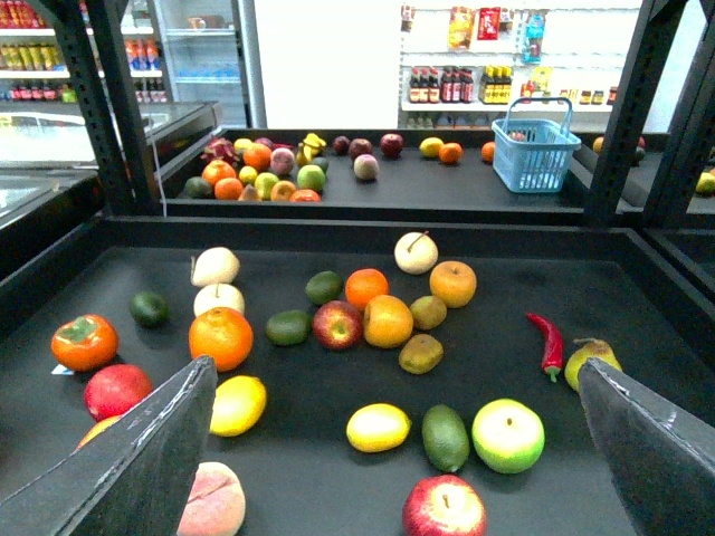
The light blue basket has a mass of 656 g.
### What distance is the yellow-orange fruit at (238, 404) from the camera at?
56.1 centimeters

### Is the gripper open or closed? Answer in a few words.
It is open.

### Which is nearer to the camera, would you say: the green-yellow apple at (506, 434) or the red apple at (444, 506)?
the red apple

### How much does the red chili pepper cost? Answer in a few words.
Can't tell from the photo.

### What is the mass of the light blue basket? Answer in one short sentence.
The light blue basket has a mass of 656 g.

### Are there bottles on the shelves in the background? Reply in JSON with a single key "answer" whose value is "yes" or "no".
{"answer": "yes"}

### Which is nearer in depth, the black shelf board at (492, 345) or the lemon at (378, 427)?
the lemon

